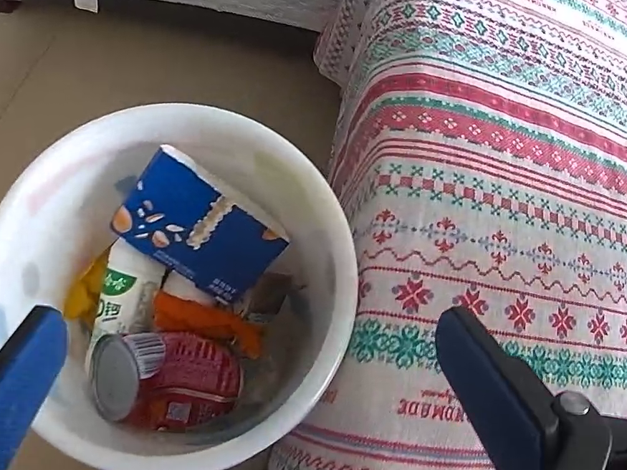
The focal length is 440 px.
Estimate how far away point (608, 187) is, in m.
0.204
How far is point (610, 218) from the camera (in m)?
0.194
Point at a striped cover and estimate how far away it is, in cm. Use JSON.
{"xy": [521, 112], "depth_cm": 22.6}
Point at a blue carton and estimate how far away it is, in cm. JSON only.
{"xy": [179, 216], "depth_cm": 23.7}
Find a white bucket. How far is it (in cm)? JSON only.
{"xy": [51, 223], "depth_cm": 23.7}
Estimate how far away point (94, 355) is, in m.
0.232
